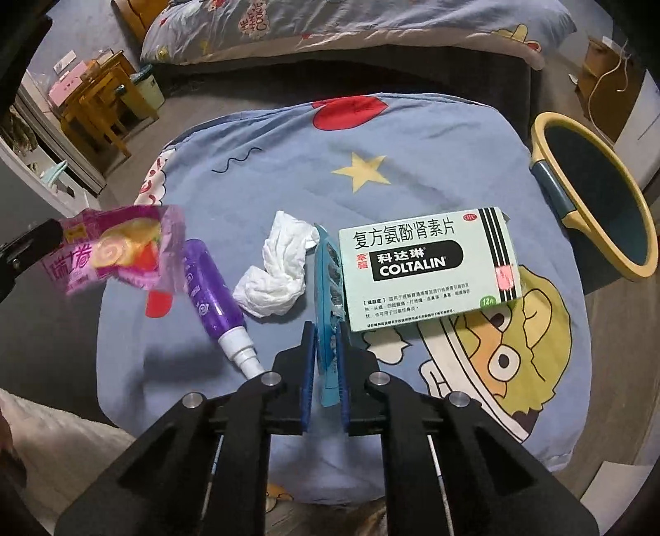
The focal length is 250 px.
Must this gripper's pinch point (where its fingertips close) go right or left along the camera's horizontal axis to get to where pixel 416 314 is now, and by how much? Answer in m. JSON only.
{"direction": "right", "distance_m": 0.056}

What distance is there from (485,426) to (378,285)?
115 mm

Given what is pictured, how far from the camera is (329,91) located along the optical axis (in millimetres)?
685

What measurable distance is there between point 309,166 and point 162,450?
25.1cm

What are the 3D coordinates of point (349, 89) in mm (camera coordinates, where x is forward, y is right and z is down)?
(674, 74, -589)

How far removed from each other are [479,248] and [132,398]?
12.93 inches

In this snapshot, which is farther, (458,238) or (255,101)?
(255,101)

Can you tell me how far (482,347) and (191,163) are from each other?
1.203ft

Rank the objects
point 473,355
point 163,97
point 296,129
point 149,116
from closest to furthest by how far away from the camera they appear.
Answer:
point 473,355, point 296,129, point 149,116, point 163,97

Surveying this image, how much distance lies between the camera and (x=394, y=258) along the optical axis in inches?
6.41

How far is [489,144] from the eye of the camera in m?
0.216

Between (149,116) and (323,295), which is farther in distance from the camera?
(149,116)

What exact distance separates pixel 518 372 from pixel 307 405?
0.542 feet

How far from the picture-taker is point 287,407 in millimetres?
69

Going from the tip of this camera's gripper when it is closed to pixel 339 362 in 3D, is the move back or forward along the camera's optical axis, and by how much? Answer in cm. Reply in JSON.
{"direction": "back", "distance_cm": 3.5}

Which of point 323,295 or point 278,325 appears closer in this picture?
point 323,295

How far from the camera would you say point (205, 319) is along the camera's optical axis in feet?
0.549

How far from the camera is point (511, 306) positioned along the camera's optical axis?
157mm

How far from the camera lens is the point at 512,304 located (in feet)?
0.517

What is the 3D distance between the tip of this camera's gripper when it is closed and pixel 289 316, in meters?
0.063

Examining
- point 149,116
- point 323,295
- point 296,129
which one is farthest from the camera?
point 149,116

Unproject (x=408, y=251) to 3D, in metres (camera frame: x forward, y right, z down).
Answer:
(0.162, 0.054, -0.012)

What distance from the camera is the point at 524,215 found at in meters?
0.181

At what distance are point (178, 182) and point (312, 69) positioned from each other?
34.54 inches

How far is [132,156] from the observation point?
2.668 feet

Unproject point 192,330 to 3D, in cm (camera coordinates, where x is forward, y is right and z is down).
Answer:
(19.2, -11.6, 5.2)

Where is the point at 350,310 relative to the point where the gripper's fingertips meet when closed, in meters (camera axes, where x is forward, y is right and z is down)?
(0.030, 0.014, -0.011)
